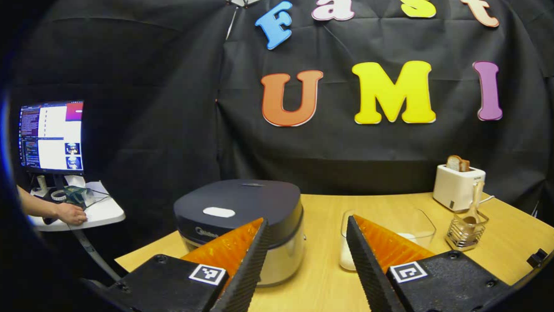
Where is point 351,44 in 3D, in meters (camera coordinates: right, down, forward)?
(0.304, -0.541, 0.678)

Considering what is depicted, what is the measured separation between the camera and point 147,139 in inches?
31.19

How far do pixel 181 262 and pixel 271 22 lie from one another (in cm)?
116.6

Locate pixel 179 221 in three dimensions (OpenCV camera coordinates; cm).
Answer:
(-15.2, 11.5, 26.1)

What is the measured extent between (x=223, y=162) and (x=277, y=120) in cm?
40.9

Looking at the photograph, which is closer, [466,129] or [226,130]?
[466,129]

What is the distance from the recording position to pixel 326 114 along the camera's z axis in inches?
30.91

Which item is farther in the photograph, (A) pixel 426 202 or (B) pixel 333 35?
(B) pixel 333 35

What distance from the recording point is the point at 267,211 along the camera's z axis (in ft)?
0.948

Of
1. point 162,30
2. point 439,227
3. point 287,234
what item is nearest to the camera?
point 287,234

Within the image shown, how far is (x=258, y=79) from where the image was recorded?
0.922 metres

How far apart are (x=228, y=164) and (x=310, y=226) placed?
0.640 metres

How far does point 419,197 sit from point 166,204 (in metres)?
1.165

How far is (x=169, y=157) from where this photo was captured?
2.902 ft

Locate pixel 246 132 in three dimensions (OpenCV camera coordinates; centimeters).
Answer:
(-14.8, -12.3, 94.4)

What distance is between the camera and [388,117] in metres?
0.663

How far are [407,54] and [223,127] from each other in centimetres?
96.9

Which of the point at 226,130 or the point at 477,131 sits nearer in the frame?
the point at 477,131

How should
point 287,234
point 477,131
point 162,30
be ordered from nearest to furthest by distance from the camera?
point 287,234 < point 477,131 < point 162,30

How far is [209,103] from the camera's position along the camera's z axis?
3.263ft

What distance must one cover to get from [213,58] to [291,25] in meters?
0.475

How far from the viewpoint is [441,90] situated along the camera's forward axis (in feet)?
1.693

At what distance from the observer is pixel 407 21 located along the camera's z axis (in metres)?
0.516
